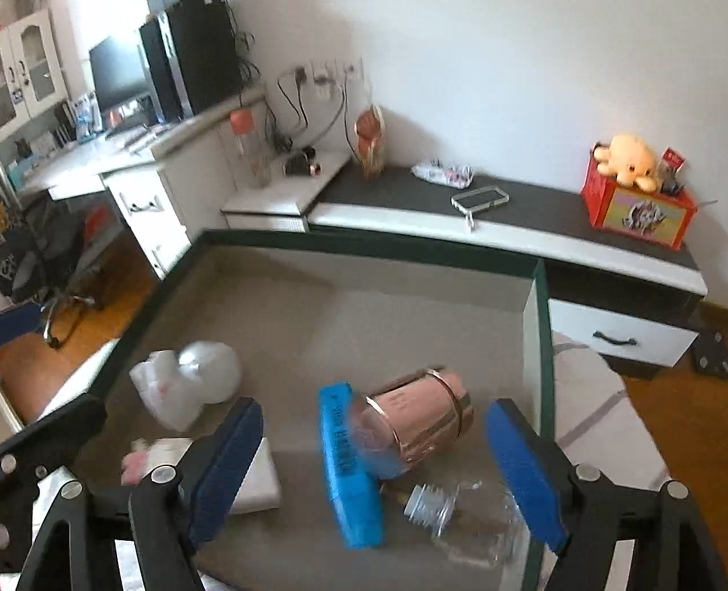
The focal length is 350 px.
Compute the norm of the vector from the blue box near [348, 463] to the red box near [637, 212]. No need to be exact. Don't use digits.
One hundred centimetres.
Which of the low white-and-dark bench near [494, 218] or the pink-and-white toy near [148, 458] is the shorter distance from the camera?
The pink-and-white toy.
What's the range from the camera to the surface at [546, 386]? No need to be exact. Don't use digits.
Sixteen centimetres.
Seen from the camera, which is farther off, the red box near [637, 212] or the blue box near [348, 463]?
The red box.
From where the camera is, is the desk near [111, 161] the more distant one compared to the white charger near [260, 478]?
Yes.
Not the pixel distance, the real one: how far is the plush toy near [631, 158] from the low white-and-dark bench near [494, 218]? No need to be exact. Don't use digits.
Forty-three centimetres.
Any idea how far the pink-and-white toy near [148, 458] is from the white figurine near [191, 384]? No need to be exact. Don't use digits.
Six centimetres.
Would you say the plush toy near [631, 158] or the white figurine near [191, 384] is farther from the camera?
The plush toy.
